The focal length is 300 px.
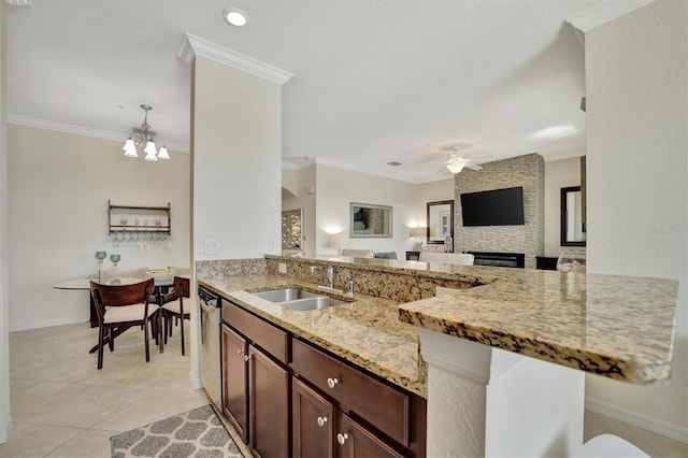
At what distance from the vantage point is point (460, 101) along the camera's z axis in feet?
11.4

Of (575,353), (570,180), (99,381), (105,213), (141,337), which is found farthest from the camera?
(570,180)

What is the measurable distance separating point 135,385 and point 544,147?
21.8 feet

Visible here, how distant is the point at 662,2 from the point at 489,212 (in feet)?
15.5

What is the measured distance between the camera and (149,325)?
3.70 m

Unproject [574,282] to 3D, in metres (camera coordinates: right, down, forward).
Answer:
(0.78, 0.18, 1.02)

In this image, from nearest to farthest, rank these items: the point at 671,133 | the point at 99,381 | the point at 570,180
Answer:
1. the point at 671,133
2. the point at 99,381
3. the point at 570,180

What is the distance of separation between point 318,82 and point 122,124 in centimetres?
284

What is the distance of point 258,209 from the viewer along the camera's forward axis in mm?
2760

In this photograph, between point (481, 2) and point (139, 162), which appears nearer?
point (481, 2)

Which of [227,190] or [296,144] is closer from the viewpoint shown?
[227,190]

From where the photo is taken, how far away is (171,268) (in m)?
4.24

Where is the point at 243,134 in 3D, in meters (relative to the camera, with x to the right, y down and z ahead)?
(-0.89, -0.84, 2.66)

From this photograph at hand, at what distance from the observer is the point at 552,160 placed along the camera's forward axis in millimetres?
5992

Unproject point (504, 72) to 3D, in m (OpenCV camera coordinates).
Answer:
(1.54, -1.50, 2.87)

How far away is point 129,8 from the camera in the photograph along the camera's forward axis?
6.64 feet

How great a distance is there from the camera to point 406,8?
2049 millimetres

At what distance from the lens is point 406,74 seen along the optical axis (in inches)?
114

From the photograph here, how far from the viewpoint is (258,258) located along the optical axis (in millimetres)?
2758

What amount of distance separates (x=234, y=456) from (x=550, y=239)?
6469 mm

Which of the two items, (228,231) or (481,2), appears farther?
(228,231)

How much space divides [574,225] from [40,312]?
8.53 m

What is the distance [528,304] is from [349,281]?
1271mm
